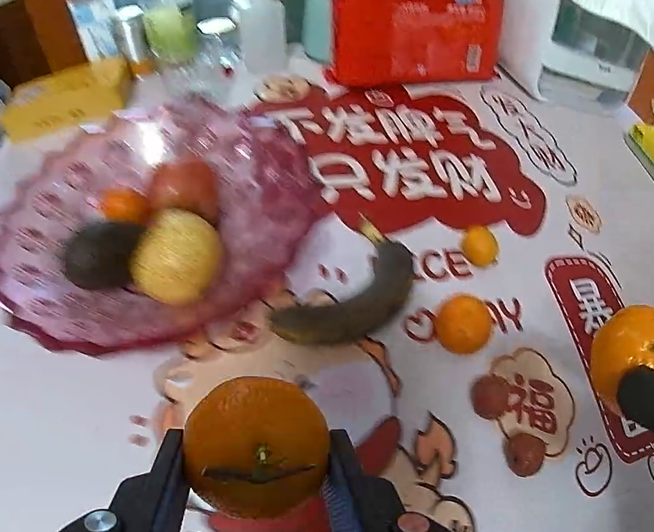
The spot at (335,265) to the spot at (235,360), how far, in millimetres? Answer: 118 millimetres
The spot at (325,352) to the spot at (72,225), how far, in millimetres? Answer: 256 millimetres
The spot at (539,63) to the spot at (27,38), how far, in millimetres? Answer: 2089 millimetres
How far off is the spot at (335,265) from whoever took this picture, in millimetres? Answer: 362 millimetres
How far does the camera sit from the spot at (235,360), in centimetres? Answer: 30.1 centimetres
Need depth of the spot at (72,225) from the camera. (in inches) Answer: 13.5 inches
